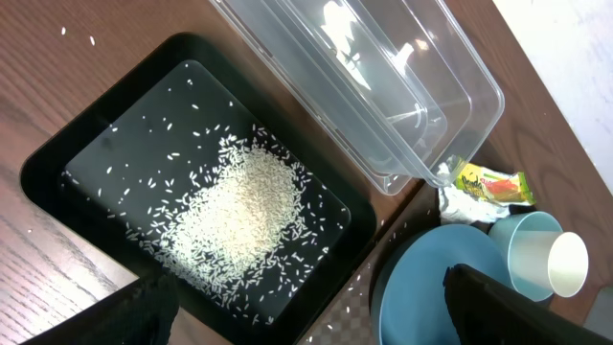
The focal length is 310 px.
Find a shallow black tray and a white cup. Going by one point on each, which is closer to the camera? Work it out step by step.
Shallow black tray: pixel (60, 195), depth ≈ 26.1 cm
White cup: pixel (548, 257), depth ≈ 36.0 cm
Depths: 26.1 < 36.0
Closer to the camera: shallow black tray
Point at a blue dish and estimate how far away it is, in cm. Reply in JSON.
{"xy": [409, 314], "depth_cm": 39.0}
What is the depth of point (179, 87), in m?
0.297
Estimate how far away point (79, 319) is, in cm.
6.5
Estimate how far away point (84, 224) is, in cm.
26.4
